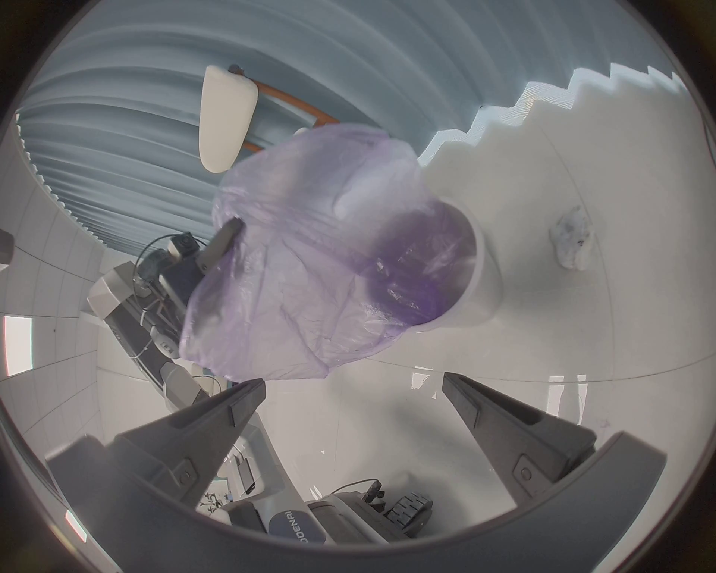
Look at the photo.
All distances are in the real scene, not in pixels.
A straight line from pixel (501,256) to pixel (263,294) would be 48 cm long.
Relative to the camera, pixel (436,169) sits at a depth of 60 cm.
The range from the camera to pixel (495,371) is 35 cm.
